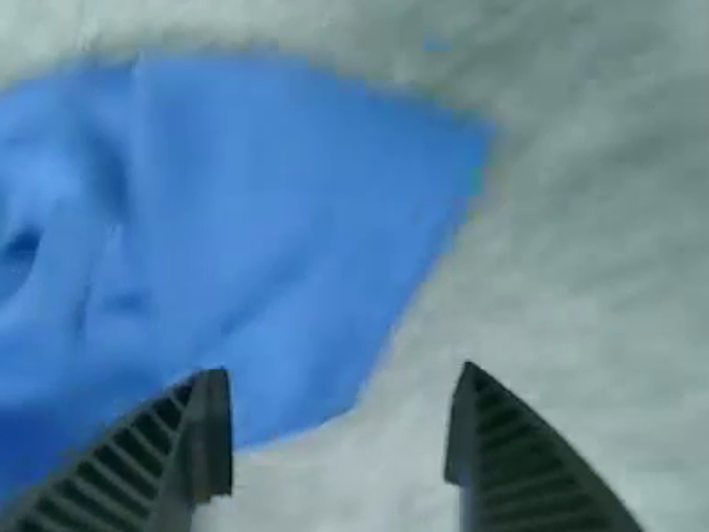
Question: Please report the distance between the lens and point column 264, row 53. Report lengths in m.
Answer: 0.231 m

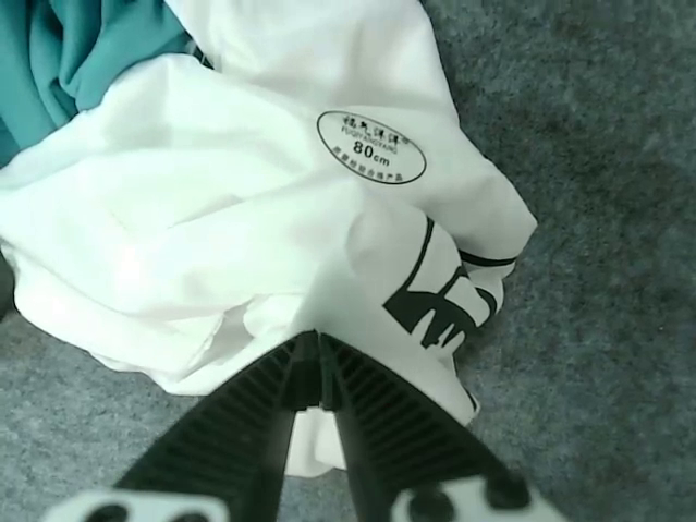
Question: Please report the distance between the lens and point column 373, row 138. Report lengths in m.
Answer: 0.135 m

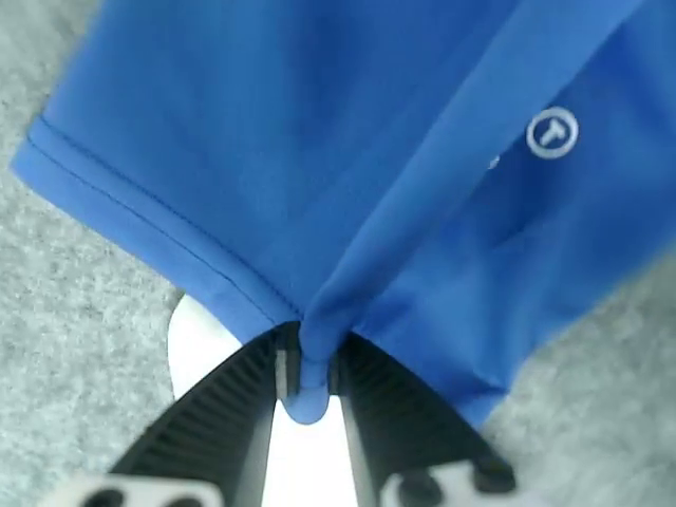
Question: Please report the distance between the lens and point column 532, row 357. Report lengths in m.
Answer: 0.170 m

